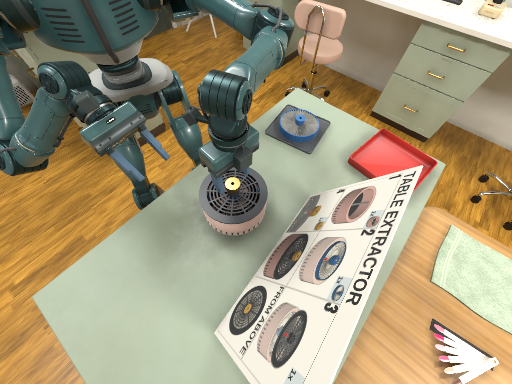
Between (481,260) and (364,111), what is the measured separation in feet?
5.83

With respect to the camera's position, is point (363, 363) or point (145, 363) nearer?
point (145, 363)

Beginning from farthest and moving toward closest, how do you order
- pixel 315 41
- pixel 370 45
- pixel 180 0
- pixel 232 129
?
1. pixel 370 45
2. pixel 315 41
3. pixel 180 0
4. pixel 232 129

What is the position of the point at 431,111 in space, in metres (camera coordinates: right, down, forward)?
(1.296, -0.594, 1.657)

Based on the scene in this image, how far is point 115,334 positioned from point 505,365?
0.85 metres

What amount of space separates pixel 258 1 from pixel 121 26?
196.7cm

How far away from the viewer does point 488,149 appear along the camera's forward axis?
1874 millimetres

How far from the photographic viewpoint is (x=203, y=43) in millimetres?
2606

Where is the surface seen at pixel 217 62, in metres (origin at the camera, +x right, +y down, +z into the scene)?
(-0.414, -1.393, 2.414)

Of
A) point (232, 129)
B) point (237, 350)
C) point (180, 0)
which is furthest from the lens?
point (180, 0)

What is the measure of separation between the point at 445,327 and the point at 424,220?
28.1cm

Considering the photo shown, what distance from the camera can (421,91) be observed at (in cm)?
161.4

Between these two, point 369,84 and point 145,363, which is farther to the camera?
point 369,84

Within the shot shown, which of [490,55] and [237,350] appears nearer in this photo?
[237,350]

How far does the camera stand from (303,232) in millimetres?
517

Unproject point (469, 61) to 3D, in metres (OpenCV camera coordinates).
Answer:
(1.291, -0.789, 1.357)

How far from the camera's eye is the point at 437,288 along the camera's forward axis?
1.886 ft

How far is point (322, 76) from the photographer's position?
2.34m

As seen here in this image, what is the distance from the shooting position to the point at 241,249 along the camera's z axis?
0.57 m

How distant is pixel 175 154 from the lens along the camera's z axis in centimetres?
174.6

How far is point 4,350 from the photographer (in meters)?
1.09

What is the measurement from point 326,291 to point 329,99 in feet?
7.14

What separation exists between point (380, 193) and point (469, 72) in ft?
5.38
